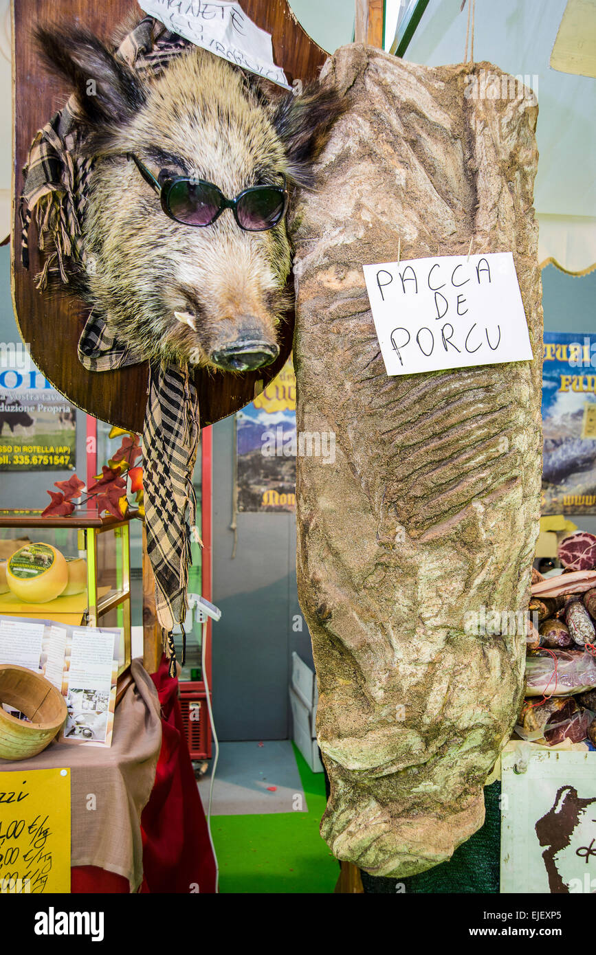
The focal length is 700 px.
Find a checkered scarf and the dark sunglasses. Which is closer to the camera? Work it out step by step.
Checkered scarf: at (106, 350), depth ~ 87.0 cm
Dark sunglasses: at (213, 200), depth ~ 76.9 cm
Depths: 76.9 < 87.0
Closer: dark sunglasses
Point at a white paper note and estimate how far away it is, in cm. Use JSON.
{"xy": [447, 311], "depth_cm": 83.7}
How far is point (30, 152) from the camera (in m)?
0.791
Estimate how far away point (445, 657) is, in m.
0.855
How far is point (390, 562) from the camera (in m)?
0.845
